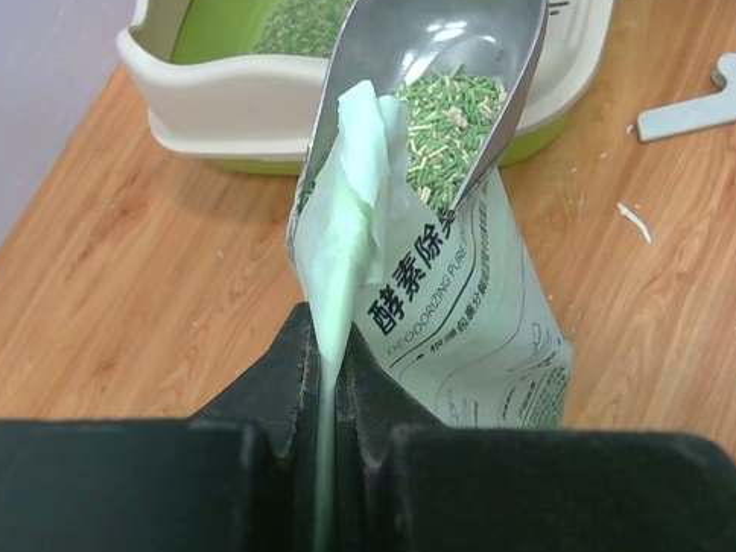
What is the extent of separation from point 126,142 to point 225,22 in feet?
0.561

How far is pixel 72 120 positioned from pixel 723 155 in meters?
0.641

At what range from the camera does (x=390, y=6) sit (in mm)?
238

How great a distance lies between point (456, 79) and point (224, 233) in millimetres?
333

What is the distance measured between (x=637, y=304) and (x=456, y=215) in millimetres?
229

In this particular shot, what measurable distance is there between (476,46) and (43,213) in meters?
0.562

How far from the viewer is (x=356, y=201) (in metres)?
0.134

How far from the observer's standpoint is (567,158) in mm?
428

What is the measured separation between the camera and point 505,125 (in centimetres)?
20.8

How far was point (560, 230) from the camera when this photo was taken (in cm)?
41.2

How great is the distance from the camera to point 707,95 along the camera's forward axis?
0.408 metres

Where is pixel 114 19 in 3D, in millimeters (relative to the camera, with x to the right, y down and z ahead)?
(-295, -300, 659)

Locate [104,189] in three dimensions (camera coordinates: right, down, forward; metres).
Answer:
(-0.279, -0.092, 0.608)

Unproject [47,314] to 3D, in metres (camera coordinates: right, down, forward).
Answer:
(-0.318, 0.038, 0.571)

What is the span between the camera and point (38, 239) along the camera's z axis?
24.29 inches

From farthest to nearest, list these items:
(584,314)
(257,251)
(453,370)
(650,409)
1. (257,251)
2. (584,314)
3. (650,409)
4. (453,370)

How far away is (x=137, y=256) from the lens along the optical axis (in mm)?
553

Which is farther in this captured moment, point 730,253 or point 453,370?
point 730,253

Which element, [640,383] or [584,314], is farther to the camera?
[584,314]

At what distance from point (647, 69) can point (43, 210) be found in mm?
602

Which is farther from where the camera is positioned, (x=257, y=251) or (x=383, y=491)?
(x=257, y=251)

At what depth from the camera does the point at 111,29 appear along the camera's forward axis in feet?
2.171

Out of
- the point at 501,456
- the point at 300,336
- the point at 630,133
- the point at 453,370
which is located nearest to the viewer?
the point at 501,456
